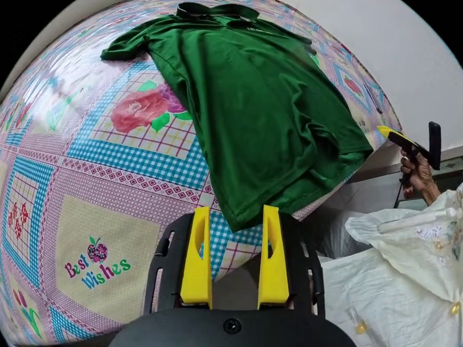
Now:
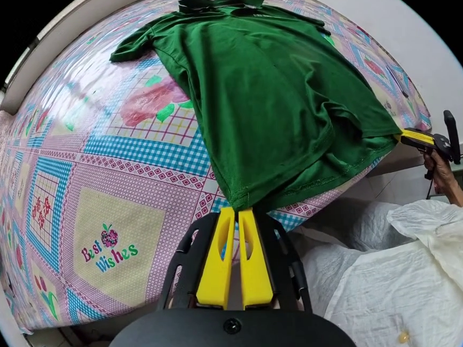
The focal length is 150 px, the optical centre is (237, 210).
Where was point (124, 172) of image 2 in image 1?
[114, 182]
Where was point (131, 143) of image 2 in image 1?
[122, 150]
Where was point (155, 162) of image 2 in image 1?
[149, 172]
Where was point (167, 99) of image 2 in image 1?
[163, 107]
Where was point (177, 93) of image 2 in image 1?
[173, 103]
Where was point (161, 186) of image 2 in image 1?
[155, 198]
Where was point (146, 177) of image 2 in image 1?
[139, 188]
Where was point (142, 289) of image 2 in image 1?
[136, 305]
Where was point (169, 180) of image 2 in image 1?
[164, 192]
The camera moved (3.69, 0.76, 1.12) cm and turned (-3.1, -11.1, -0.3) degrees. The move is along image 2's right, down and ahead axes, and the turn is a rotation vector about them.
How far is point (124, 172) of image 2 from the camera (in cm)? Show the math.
Match in image 1: (114, 182)
Lens distortion: too large to triangulate
Estimated depth: about 20.3 cm
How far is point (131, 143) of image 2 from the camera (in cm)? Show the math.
Match in image 1: (122, 150)
Lens distortion: too large to triangulate
Estimated depth: about 20.4 cm
